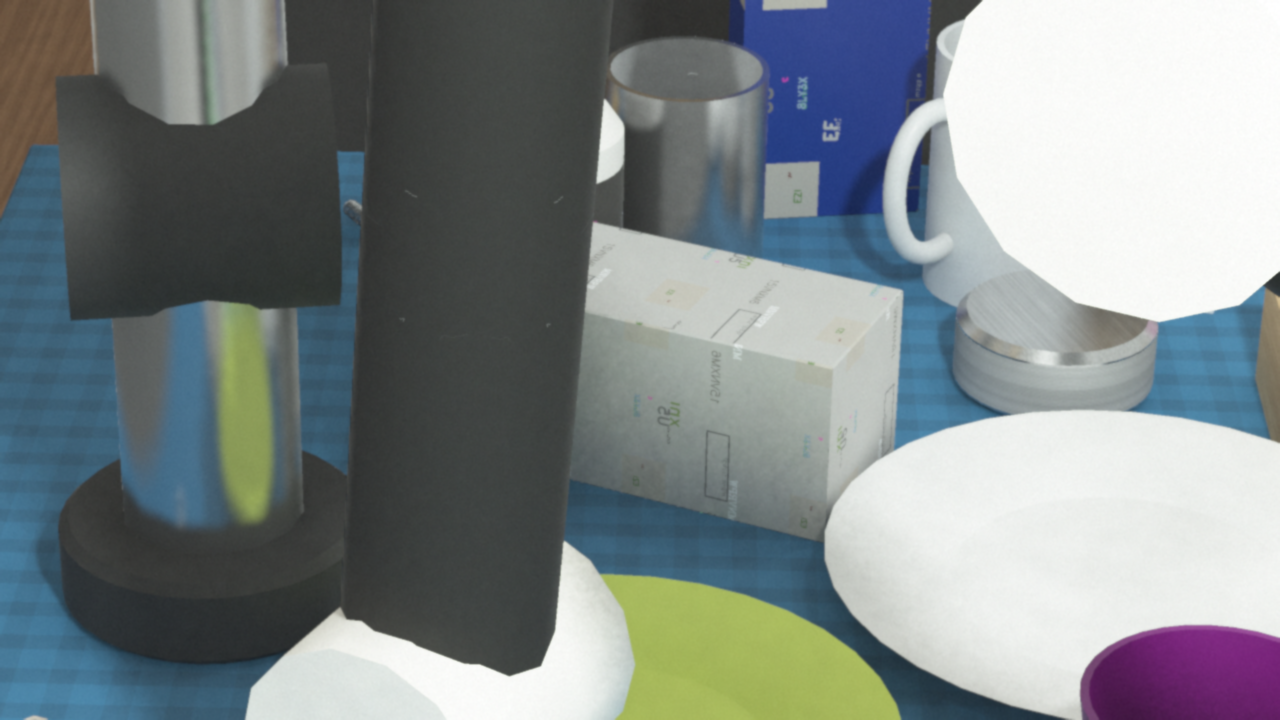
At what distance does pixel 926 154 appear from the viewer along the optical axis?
1.951 metres

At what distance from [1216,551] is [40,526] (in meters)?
0.461

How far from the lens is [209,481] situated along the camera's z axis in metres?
1.269

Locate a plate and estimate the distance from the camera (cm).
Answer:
[1057, 544], 136.0 cm

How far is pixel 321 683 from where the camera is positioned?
987mm

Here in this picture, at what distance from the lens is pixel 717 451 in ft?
4.487

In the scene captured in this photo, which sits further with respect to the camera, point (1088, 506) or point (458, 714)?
point (1088, 506)

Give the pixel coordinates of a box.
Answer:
(731, 381)

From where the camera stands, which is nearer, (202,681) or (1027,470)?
(202,681)

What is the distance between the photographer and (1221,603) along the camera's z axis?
4.341 ft

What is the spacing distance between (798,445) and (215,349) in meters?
0.241

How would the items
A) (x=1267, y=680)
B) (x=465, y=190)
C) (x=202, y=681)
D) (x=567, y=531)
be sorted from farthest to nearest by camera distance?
(x=567, y=531) > (x=202, y=681) > (x=1267, y=680) > (x=465, y=190)

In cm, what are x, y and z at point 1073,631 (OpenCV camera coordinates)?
(16.3, 10.2, 130.4)

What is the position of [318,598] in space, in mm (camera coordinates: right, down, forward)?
(-119, 88, 1285)

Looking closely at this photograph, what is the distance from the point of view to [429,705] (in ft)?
3.185

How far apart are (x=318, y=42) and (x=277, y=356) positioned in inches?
27.12

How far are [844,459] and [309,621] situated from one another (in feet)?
0.737

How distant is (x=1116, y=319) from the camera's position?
1462mm

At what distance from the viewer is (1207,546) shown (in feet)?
4.463
